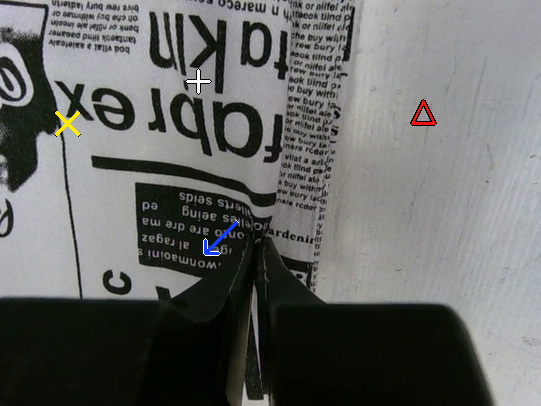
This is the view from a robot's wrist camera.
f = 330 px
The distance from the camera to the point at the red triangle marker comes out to 127 mm.
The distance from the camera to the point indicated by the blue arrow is 157 mm.
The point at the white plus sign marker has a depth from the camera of 131 mm.
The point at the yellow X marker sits 144 mm from the camera.
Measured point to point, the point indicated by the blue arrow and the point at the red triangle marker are 112 mm apart.
